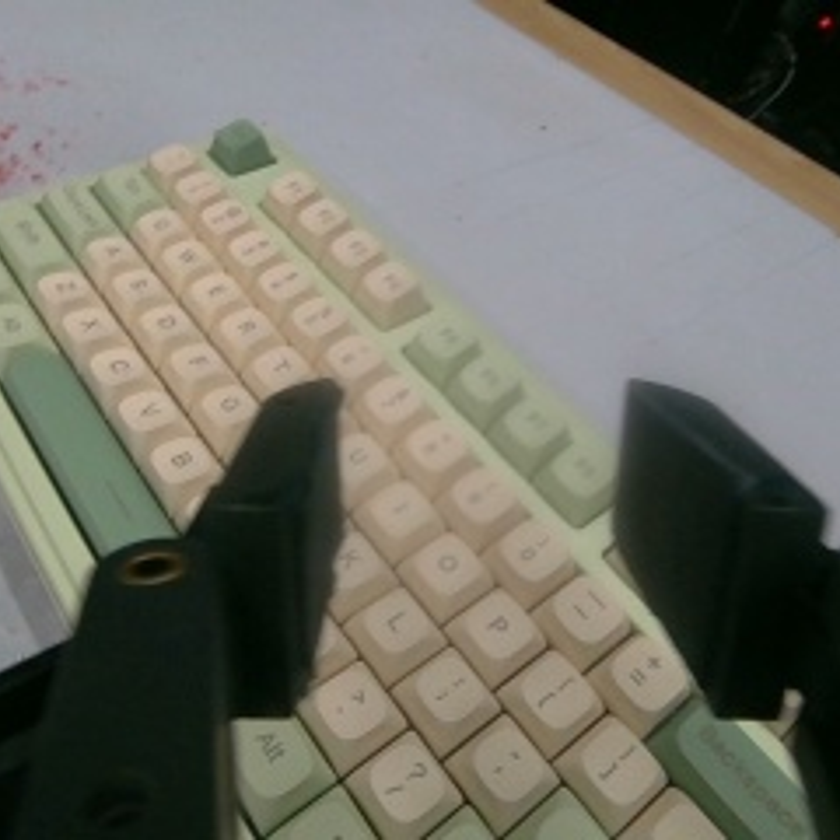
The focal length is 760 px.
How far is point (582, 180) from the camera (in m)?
0.371
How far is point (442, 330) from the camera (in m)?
0.228
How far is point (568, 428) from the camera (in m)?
0.212
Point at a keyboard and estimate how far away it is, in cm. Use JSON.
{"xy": [138, 295], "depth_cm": 22.9}
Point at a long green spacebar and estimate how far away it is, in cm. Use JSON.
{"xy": [103, 488], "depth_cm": 18.6}
